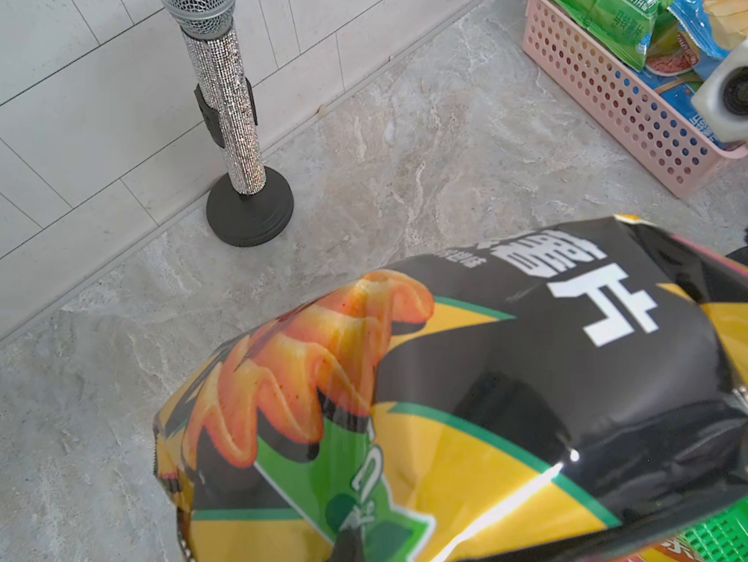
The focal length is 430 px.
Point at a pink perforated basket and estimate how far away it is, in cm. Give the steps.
Position in the image: (676, 151)
Edges: (528, 7), (713, 173)
Span in pixels = sqrt((713 - 528)^2 + (173 - 7)^2) = 249 px
Real span ≈ 31.2 cm
Distance = focal length * real span / span in pixels = 430 * 31.2 / 249 = 53.9 cm
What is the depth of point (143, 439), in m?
0.443
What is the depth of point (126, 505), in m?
0.420
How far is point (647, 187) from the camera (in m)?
0.536
